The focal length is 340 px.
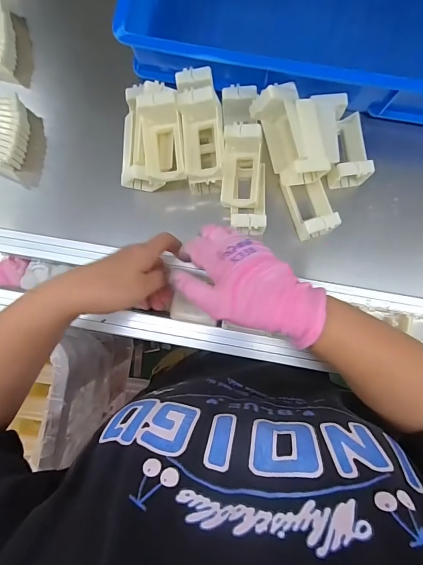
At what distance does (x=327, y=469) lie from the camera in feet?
0.73

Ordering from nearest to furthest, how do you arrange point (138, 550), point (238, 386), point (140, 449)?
1. point (138, 550)
2. point (140, 449)
3. point (238, 386)

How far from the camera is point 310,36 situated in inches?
23.46

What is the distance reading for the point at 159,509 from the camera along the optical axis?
205 mm

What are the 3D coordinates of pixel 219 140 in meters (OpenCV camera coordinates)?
(0.011, -0.193, 0.474)

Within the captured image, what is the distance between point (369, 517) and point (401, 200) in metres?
0.49

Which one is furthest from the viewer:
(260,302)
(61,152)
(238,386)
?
(61,152)

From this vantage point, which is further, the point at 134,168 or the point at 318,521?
the point at 134,168

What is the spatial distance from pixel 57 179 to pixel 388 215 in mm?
1665

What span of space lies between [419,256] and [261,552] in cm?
51.2

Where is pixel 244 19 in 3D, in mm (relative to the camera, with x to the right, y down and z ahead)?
(56, -449, 596)

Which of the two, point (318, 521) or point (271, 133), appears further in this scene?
point (271, 133)

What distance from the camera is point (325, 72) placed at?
597 millimetres

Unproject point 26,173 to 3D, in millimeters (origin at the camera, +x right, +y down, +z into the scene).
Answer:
(-306, -179, 566)

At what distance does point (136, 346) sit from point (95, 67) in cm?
147.0

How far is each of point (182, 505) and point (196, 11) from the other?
0.70 meters

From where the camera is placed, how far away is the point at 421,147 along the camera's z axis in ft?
1.81

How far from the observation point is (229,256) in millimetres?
297

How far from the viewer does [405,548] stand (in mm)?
180

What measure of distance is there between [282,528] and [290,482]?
0.087 feet

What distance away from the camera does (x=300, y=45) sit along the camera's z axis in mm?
599

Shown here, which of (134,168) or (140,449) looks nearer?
(140,449)

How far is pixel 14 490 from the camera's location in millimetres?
219
